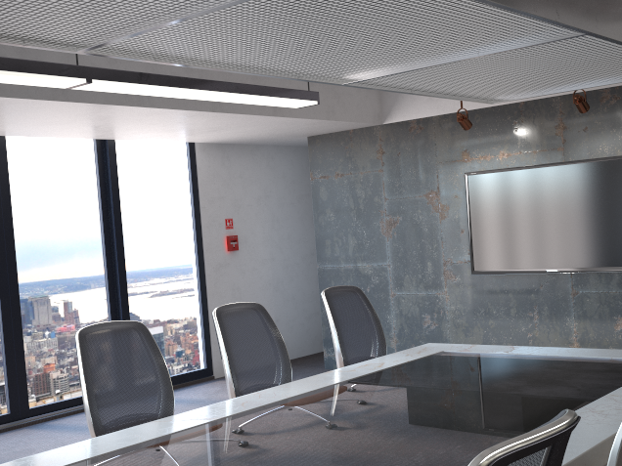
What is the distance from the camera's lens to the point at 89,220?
8.36m

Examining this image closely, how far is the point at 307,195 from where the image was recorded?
422 inches

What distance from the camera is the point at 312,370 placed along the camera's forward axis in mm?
9397

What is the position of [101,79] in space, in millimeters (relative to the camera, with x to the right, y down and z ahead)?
(-1170, -856, 4871)

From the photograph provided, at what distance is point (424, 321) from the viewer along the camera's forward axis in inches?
338

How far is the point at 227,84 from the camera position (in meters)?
5.63

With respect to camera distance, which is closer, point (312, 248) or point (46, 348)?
point (46, 348)

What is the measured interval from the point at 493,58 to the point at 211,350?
19.4 ft

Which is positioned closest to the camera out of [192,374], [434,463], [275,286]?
[434,463]

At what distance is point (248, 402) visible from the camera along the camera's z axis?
4.14 m

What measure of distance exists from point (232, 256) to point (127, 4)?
22.9 ft

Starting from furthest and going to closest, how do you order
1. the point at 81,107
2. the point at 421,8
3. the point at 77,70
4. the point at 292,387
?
the point at 81,107
the point at 77,70
the point at 292,387
the point at 421,8

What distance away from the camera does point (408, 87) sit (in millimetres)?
4940

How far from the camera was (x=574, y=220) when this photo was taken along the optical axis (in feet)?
24.3

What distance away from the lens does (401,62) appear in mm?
4130

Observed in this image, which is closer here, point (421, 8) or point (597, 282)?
point (421, 8)

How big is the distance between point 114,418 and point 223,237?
5.48 metres

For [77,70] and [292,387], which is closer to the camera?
[292,387]

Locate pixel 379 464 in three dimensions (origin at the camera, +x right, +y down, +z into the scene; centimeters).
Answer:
(23, 79, 292)

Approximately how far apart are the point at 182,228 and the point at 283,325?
74.0 inches

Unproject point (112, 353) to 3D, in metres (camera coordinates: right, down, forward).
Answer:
(-0.97, 0.59, 4.25)

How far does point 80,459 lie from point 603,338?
5347mm

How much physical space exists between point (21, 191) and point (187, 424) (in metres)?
4.71
